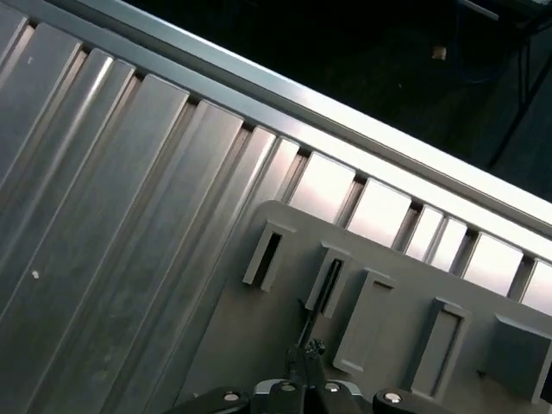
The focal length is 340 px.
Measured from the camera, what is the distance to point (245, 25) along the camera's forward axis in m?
1.052

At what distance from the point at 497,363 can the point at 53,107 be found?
0.308m

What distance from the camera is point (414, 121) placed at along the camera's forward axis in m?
1.049

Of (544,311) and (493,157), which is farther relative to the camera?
(493,157)

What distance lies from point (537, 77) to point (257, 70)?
115.9 centimetres

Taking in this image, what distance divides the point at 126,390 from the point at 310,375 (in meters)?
0.133

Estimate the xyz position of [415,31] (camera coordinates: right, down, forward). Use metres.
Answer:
(0.447, -0.574, 1.076)

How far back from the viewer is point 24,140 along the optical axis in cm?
21.0

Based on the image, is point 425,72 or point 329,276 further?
point 425,72

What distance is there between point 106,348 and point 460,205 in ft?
0.779

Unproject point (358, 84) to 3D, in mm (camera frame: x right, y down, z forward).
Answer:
(258, -394, 1051)

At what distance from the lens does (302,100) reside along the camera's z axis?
21.8cm

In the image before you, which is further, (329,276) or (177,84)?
(177,84)

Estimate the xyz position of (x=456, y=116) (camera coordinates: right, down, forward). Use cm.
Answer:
(56.8, -29.9, 105.9)

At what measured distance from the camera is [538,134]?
107.7 cm

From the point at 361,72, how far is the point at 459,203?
37.53 inches

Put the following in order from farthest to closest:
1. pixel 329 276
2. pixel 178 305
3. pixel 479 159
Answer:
pixel 479 159
pixel 178 305
pixel 329 276

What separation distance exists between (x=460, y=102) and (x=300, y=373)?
3.818ft

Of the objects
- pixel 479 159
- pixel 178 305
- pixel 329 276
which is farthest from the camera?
pixel 479 159

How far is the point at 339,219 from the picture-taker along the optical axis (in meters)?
0.216

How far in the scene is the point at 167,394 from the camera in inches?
8.04

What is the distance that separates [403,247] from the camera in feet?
0.715

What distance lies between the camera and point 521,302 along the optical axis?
0.213m
